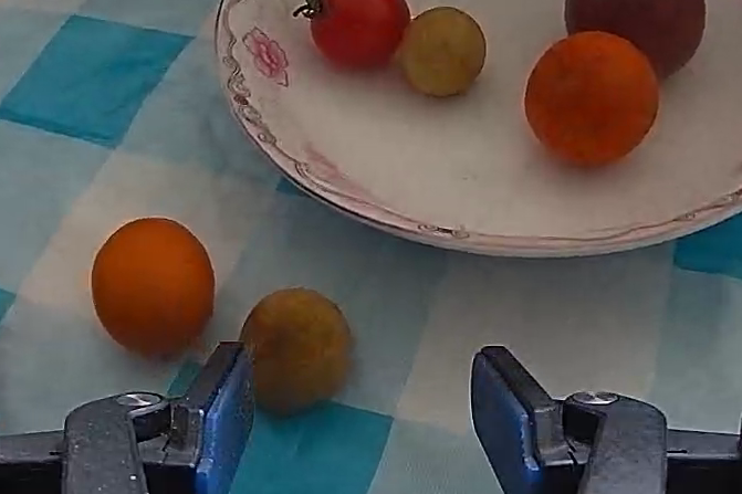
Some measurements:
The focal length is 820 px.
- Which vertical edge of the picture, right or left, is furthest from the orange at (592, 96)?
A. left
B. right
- A
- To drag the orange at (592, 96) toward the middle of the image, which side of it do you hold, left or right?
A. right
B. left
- B
